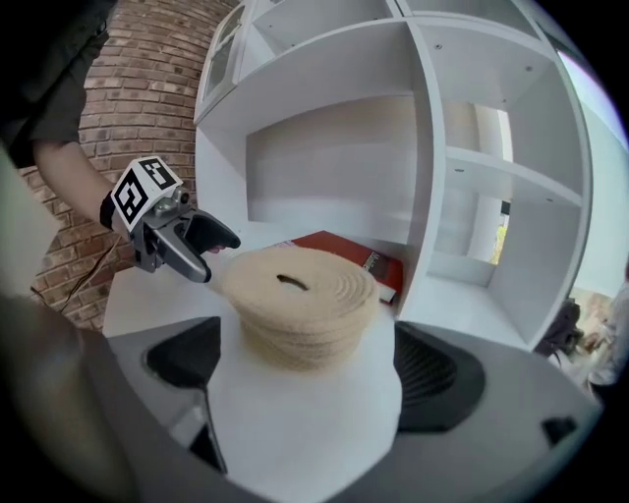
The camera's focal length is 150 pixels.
| viewer distance to the spot at (275, 139) | 60.0 cm |
| viewer distance to the spot at (384, 197) | 46.2 cm |
| viewer distance to the spot at (287, 167) | 61.6 cm |
| viewer distance to the spot at (270, 229) | 63.4 cm |
| viewer distance to the spot at (381, 235) | 50.4 cm |
| viewer distance to the spot at (358, 241) | 43.4 cm |
